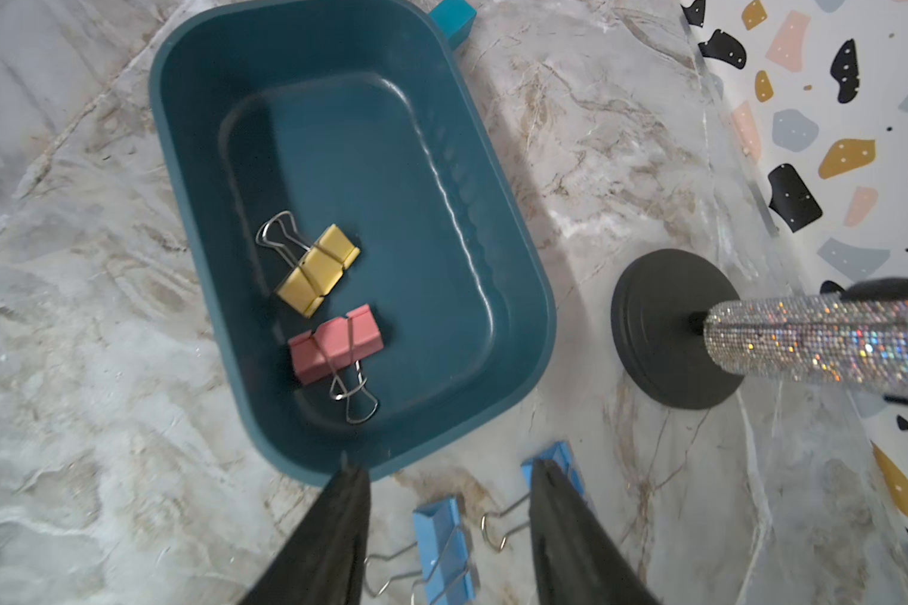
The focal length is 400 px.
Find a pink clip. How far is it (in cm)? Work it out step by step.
Position in the image: (349, 339)
Endpoints: (324, 323), (345, 367)
Size in the image = √((345 − 324)² + (367 − 323)²) = 49 px
True size ≈ 2.7 cm
Distance = focal length × true size / size in the image = 400 × 2.7 / 49 = 22.0 cm
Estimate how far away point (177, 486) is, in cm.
21.9
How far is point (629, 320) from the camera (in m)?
0.289
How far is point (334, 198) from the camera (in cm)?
27.3
